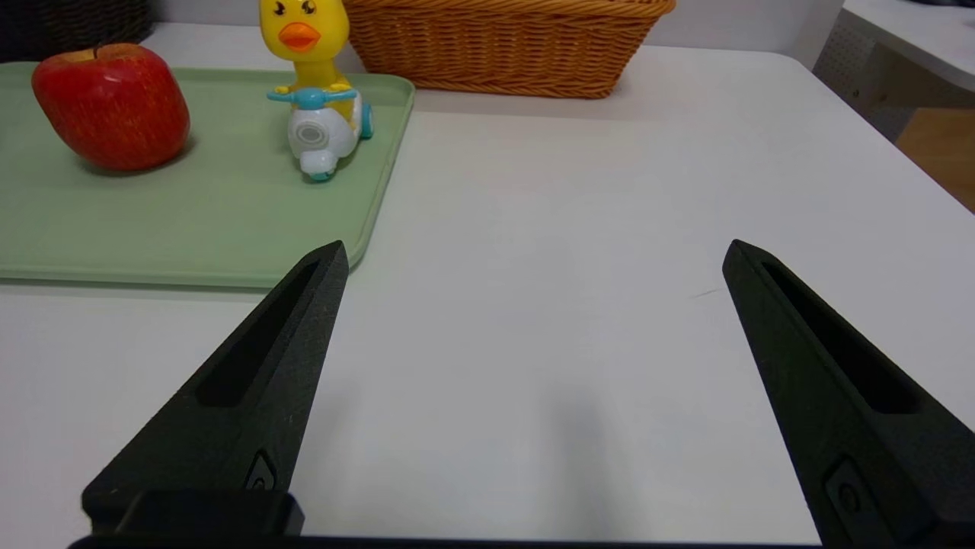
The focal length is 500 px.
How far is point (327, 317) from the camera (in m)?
0.109
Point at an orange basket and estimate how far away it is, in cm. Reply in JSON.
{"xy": [502, 46], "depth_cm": 40.8}
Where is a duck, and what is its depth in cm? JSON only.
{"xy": [315, 100], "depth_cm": 30.6}
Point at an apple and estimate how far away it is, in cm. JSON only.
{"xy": [110, 103], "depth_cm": 29.7}
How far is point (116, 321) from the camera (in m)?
0.241
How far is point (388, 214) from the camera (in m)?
0.312
